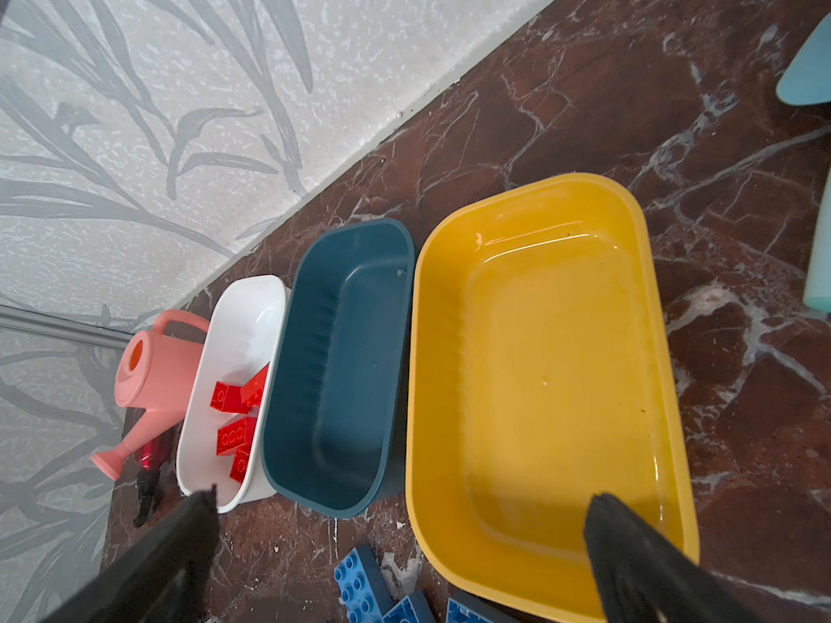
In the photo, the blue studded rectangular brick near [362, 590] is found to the left of the gripper.
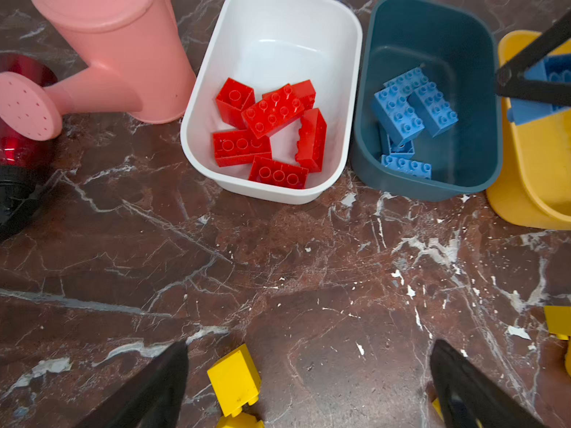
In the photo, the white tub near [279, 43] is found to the left of the gripper.
